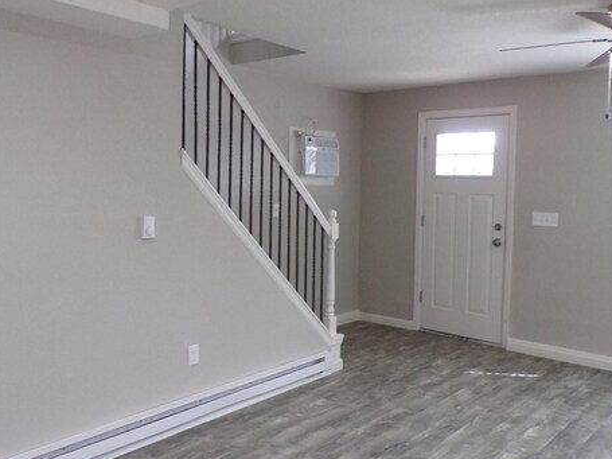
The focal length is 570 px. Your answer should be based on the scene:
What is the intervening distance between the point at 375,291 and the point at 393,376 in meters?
1.64

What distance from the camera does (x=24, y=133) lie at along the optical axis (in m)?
2.54

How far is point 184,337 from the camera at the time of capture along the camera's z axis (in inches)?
130

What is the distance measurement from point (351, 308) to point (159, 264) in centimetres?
312

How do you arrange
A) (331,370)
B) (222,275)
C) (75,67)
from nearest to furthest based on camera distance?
(75,67), (222,275), (331,370)

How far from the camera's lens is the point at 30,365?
2.64 metres

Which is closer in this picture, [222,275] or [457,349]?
[222,275]

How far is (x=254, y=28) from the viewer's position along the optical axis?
3349mm

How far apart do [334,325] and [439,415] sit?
1135 mm

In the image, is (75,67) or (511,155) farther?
(511,155)

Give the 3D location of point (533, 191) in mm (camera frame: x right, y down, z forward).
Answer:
(1891, -315, 4789)

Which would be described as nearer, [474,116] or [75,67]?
[75,67]

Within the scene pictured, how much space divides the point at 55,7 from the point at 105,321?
59.2 inches

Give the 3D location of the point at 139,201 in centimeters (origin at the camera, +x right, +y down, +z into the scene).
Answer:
(-88, -15, 300)

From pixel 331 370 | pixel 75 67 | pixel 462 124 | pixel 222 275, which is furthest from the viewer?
pixel 462 124

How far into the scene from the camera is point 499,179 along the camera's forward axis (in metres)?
4.97

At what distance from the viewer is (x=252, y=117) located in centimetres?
360

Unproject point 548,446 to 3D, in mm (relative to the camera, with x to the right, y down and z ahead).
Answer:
(1334, 1192, 3211)

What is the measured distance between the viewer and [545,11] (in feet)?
9.60

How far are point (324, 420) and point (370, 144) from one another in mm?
3082

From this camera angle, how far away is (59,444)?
2.75 m

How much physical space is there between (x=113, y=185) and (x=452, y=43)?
2229 mm

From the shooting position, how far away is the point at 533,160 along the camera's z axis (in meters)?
4.77
